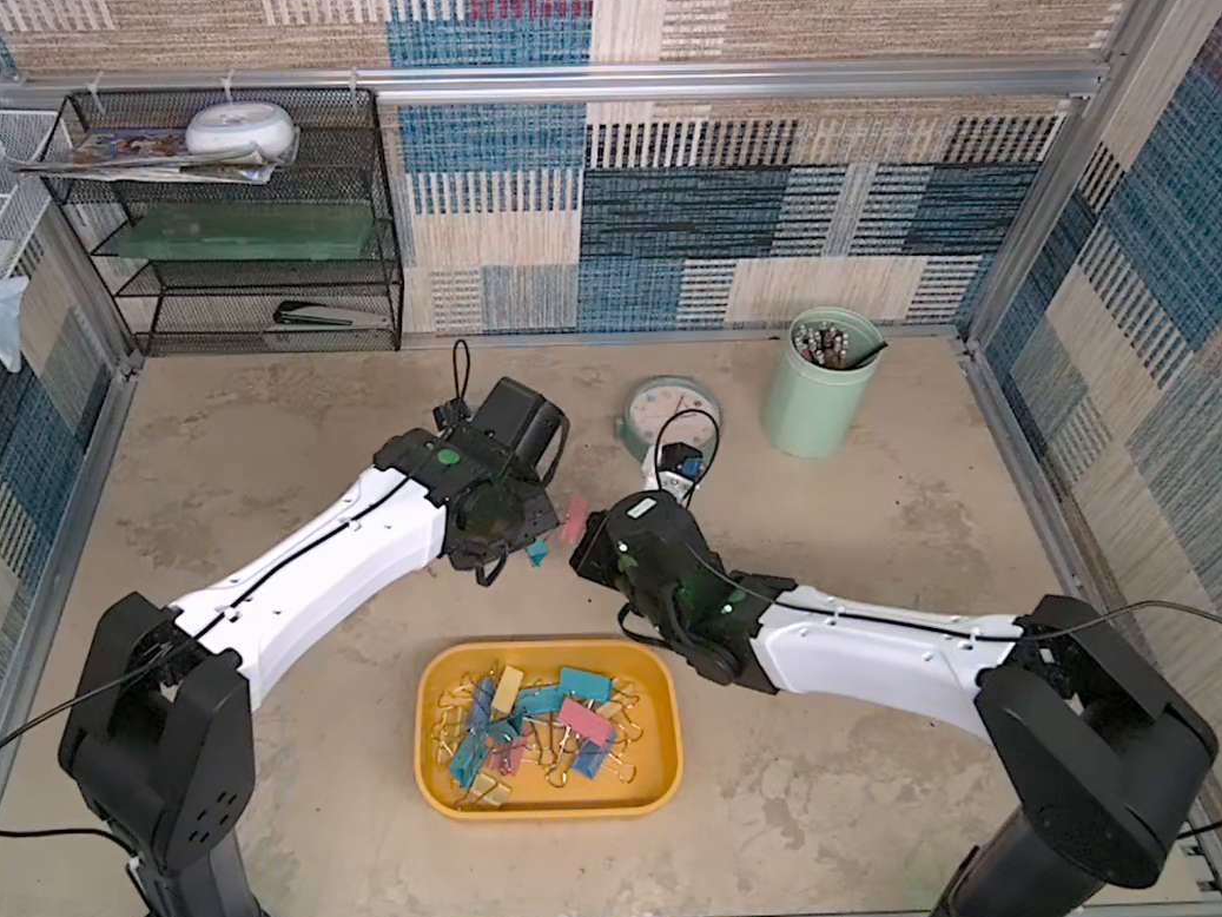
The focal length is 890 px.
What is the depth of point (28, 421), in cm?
104.6
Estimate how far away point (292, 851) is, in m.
0.825
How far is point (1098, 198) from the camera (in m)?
1.012
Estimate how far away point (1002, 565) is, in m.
1.017
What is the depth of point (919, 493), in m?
1.067
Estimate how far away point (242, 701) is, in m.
0.451
